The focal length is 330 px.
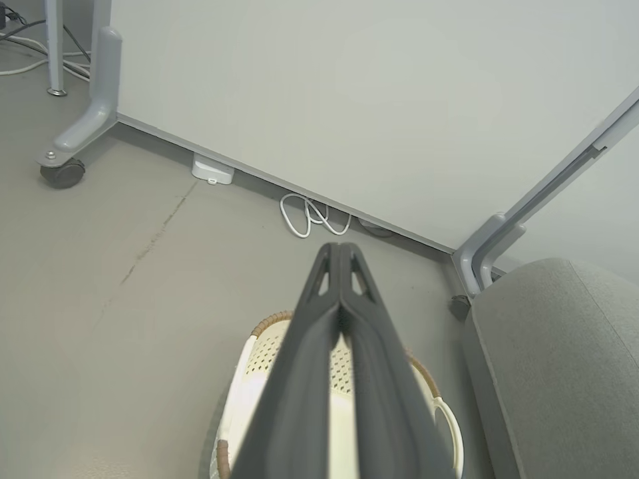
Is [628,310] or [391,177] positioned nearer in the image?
[628,310]

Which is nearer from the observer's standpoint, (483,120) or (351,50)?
(351,50)

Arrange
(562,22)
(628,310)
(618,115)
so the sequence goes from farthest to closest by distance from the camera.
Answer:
(618,115)
(562,22)
(628,310)

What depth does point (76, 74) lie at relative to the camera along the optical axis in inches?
33.64

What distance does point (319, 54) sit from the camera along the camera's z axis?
59.6 centimetres

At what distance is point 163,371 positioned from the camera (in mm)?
490

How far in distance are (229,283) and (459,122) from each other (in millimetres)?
575

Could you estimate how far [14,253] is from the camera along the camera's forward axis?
0.513m

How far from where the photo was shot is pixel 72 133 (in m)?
0.617

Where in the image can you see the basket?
[241,392]

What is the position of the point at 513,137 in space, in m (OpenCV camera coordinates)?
(0.430, -0.227, 0.672)

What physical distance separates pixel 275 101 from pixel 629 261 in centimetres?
112.1

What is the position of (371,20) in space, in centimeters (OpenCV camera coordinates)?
(9.2, -38.7, 54.9)

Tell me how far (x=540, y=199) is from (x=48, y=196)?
1.063 meters

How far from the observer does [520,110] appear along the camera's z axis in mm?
631

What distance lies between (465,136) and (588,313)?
41.6cm

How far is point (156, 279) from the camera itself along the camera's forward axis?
579mm

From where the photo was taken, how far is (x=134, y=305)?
0.534 m
